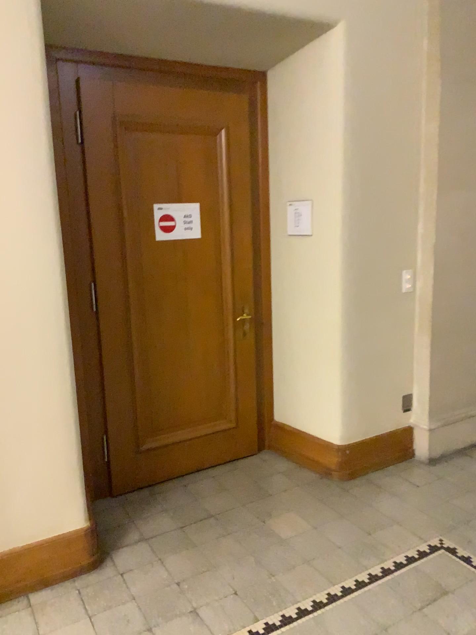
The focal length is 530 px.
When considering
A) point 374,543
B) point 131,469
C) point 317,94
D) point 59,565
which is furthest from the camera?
point 131,469

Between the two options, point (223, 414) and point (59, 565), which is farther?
point (223, 414)

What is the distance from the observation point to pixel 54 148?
231 centimetres

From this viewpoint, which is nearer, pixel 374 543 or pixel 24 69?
pixel 24 69

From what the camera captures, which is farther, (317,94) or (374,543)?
(317,94)

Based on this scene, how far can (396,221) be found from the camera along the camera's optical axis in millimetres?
3285

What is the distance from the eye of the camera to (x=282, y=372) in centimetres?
362

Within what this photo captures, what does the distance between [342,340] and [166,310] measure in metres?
1.09

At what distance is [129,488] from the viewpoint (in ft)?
10.6

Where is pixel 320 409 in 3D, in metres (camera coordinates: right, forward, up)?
(0.53, 3.37, -0.63)

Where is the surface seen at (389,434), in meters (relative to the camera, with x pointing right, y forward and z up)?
(1.01, 3.49, -0.82)

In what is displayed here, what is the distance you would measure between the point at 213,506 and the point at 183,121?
7.36 feet

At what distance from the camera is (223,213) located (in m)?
3.32

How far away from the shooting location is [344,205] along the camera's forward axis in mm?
3088

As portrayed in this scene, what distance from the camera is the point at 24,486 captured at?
7.70ft

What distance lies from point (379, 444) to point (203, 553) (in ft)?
4.60

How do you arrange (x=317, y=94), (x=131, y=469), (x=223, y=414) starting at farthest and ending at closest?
(x=223, y=414) → (x=131, y=469) → (x=317, y=94)

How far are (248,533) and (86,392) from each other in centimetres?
120

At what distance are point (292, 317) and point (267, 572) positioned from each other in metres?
1.58

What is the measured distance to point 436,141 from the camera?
10.6 ft

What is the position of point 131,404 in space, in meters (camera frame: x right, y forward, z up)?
(-0.64, 3.17, -0.57)

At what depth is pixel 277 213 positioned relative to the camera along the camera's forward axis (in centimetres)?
343

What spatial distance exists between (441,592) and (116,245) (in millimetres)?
2348
